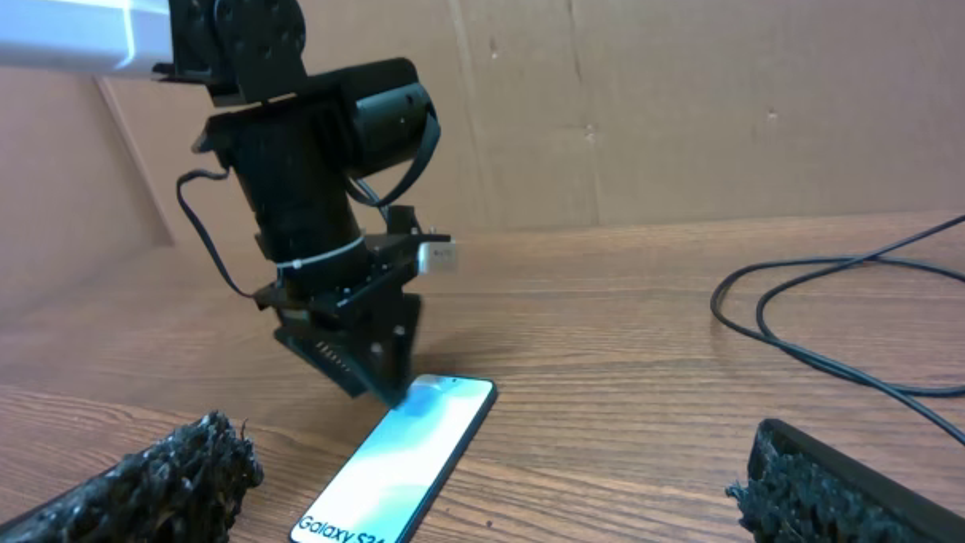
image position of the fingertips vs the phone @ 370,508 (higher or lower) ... higher
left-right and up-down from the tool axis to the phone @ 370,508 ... left 8.4 centimeters and down 20.8 centimeters
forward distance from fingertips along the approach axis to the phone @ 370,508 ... 15.5 centimeters
